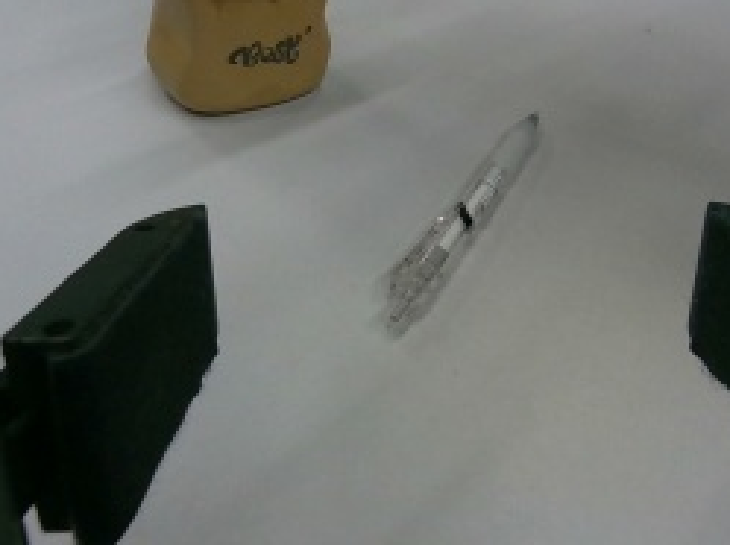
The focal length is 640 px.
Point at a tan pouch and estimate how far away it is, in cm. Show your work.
Location: (238, 42)
Endpoints: (157, 0), (324, 5)
Span in pixels = √((324 - 157)² + (5 - 0)²) = 167 px
Physical span ≈ 6.9 cm
Depth = focal length · physical span / span in pixels = 640 · 6.9 / 167 = 26.4 cm
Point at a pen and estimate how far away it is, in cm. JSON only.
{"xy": [414, 273], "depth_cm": 23.5}
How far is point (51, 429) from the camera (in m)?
0.064
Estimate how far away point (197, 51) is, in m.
0.264
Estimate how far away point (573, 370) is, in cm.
21.9
